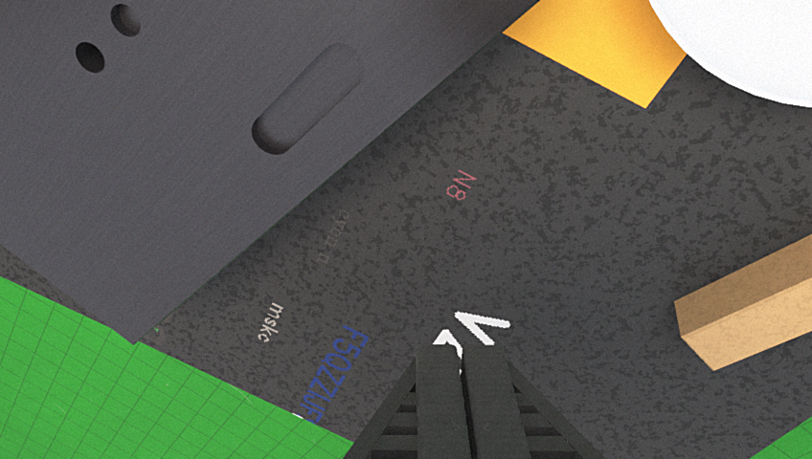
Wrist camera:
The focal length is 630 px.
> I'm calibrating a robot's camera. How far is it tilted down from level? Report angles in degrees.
53
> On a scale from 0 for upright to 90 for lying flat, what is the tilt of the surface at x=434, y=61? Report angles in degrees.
90
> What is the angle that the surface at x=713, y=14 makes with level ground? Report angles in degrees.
36
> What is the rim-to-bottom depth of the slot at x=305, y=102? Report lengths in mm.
3
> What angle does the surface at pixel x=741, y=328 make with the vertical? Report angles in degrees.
90
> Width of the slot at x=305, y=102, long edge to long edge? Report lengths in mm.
11
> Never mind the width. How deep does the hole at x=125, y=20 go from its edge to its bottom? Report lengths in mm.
3
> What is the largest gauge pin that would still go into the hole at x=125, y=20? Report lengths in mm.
8
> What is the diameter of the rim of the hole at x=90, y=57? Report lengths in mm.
8
